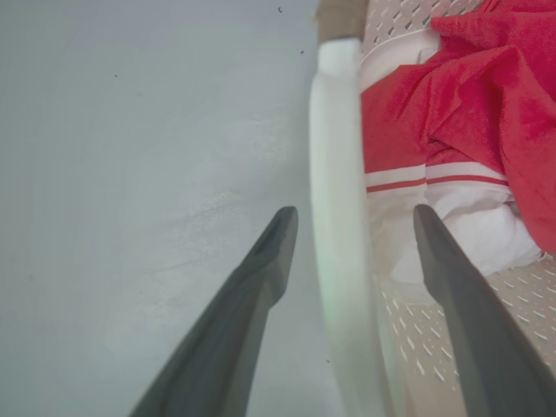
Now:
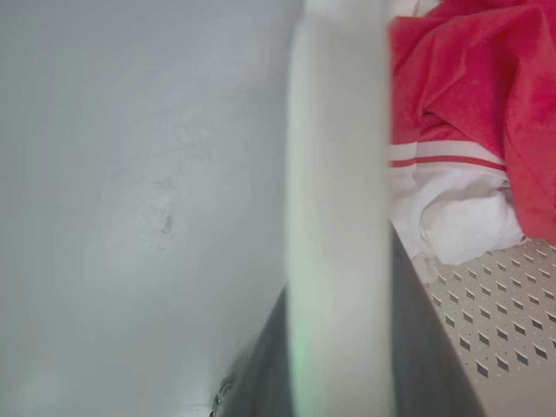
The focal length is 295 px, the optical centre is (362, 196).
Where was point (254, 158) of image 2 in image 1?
hidden
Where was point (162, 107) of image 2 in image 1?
[174, 214]
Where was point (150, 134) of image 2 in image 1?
[159, 243]
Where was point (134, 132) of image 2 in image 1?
[142, 241]
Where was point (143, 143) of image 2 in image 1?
[151, 254]
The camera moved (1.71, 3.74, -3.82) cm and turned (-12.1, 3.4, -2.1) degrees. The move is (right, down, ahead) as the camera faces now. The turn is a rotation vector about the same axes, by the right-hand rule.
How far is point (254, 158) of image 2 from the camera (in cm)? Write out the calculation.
Same point in image 1: hidden, so can't triangulate
Depth by eye ≈ 26.0 cm
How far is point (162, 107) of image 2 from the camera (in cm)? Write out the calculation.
Same point in image 1: (174, 214)
Lens distortion: small
Corrected for the turn = (174, 214) rotated by (12.1, -3.4, 2.1) degrees = (146, 143)
Disparity in y = 143 − 107 = 36 px
Pixels from centre = 143 − 196 = -53 px
Depth = (focal length × move down − pixels from centre × move ahead) / disparity = (295 × 3.74 − (-53) × (-3.82)) / 36 = (1103.3 − 202.46) / 36 = 900.84 / 36 = 25.0 cm
